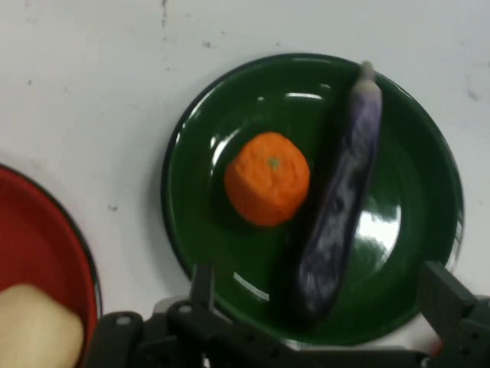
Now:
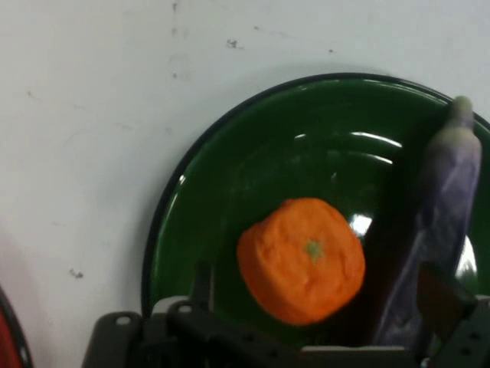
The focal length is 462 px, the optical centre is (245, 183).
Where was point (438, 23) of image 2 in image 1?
[352, 19]
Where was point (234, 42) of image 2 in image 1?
[208, 43]
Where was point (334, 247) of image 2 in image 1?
[287, 160]
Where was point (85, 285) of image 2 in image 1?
[119, 216]
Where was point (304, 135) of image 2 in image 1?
[262, 98]
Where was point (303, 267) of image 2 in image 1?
[267, 174]
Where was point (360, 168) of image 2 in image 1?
[306, 120]
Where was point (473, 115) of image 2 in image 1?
[374, 72]
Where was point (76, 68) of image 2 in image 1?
[97, 69]
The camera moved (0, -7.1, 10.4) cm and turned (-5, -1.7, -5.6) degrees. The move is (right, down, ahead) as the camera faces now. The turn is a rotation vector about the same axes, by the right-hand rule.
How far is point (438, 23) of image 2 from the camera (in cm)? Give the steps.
Match in image 1: (352, 19)
Lens distortion: small
With the camera's turn undone = (352, 19) rotated by (5, 1.7, 5.6) degrees = (389, -17)
Disparity in x = 389 - 438 = -49 px
Pixels from centre = 389 - 245 = 144 px
Depth = (focal length * move right - pixels from centre * move ahead) / disparity = (462 * 0 - 144 * 10.4) / (-49) = (0 - 1497.6) / (-49) = -1497.6 / (-49) = 30.6 cm
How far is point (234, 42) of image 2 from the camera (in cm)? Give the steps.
Match in image 1: (208, 43)
Lens distortion: small
With the camera's turn undone = (208, 43) rotated by (5, 1.7, 5.6) degrees = (237, -4)
Disparity in y = -4 - 42 = -46 px
Pixels from centre = -4 - 183 = -187 px
Depth = (focal length * move down - pixels from centre * move ahead) / disparity = (462 * (-7.1) - (-187) * 10.4) / (-46) = (-3280.2 - (-1944.8)) / (-46) = -1335.4 / (-46) = 29.0 cm
